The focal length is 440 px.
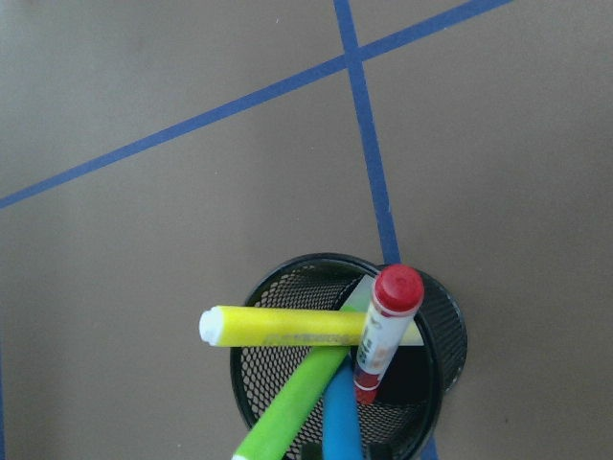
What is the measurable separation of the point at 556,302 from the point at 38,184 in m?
0.437

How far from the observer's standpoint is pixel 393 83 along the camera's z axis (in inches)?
10.73

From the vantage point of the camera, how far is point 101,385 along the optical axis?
36.3 cm

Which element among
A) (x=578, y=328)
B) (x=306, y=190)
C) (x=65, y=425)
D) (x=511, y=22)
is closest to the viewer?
(x=578, y=328)

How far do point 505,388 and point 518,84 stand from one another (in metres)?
0.163

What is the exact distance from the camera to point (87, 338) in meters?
0.374

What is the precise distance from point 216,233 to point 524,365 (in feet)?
0.698

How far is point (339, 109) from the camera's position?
28.7 cm

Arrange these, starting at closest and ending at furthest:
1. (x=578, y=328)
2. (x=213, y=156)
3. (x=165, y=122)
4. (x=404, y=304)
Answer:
(x=404, y=304), (x=578, y=328), (x=213, y=156), (x=165, y=122)

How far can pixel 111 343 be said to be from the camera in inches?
14.21

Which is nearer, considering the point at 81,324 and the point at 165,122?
the point at 165,122

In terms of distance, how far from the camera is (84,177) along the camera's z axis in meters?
0.392

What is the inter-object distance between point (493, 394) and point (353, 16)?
0.242 meters

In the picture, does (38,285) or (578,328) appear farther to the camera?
(38,285)

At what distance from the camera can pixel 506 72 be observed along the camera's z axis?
244mm

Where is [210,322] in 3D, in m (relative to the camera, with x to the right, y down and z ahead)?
(-0.032, 0.031, 0.148)

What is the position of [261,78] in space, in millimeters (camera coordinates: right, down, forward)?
(-32, -107, 316)

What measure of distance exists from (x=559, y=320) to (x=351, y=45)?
7.99 inches

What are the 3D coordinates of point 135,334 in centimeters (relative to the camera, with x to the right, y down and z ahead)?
(-13.6, 8.4, 35.0)

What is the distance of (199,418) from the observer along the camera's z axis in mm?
317

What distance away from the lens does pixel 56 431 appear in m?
0.383

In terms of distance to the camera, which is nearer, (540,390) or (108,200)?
(540,390)

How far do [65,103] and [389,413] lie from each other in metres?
0.386
